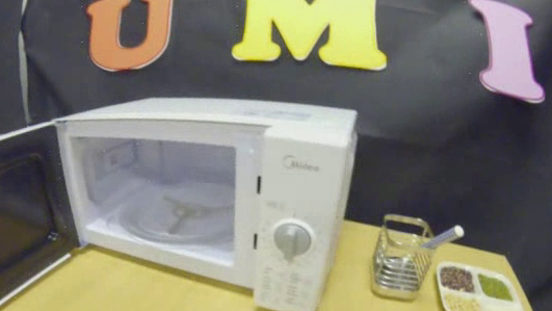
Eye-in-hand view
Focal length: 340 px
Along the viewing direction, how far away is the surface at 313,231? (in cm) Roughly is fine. Maybe 34 centimeters.
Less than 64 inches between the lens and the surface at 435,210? Yes.
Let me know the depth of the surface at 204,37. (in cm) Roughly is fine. It's about 77 centimeters away.
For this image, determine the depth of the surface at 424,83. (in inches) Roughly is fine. Estimated at 26 inches.
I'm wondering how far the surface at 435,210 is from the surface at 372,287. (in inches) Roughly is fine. About 14 inches apart.
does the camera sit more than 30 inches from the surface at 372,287 No.
